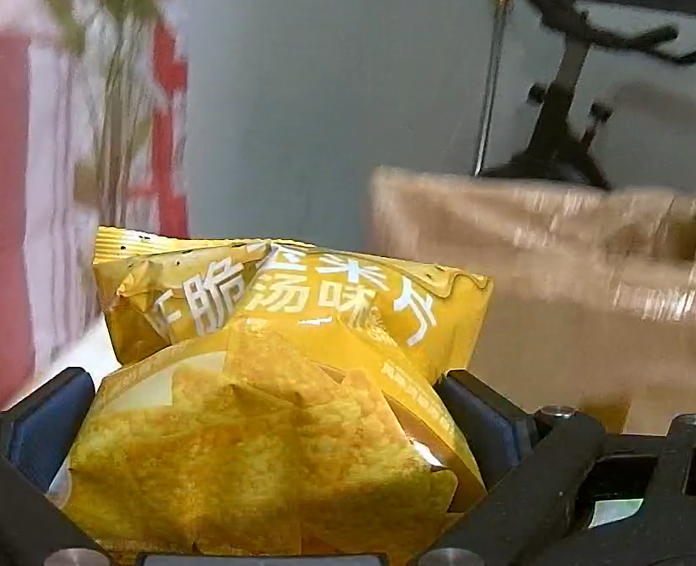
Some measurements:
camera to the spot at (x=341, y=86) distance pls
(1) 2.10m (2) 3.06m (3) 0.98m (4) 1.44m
(4) 1.44m
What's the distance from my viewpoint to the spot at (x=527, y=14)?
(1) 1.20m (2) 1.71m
(2) 1.71m
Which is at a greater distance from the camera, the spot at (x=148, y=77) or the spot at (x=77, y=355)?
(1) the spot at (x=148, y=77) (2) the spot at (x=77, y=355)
(1) the spot at (x=148, y=77)
